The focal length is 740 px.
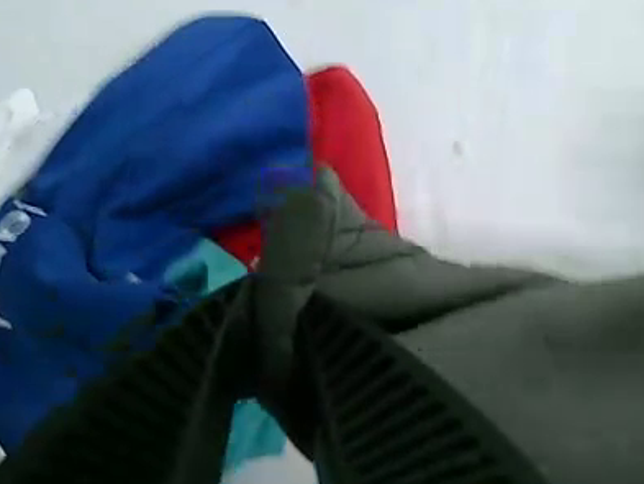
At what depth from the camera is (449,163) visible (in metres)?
0.324

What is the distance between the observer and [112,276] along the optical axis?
0.924ft

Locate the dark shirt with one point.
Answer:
[574,374]

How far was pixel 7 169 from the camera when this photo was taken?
1.176 ft

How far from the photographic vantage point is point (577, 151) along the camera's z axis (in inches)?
12.37

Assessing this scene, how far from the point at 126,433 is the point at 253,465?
0.722 ft

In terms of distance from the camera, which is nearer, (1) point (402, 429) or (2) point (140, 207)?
(1) point (402, 429)

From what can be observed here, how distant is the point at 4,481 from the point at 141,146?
0.221 meters

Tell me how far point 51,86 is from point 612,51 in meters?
0.276

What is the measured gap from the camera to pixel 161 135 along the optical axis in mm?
292

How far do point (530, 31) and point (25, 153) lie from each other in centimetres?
24.6

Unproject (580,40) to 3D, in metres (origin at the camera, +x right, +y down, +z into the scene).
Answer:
(0.113, -0.088, 0.325)

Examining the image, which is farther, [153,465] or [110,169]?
[110,169]

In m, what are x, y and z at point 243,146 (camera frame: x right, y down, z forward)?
(-0.031, -0.038, 0.292)

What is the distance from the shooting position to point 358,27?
0.350 meters

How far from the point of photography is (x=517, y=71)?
32.8cm

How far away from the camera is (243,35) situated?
0.991 ft
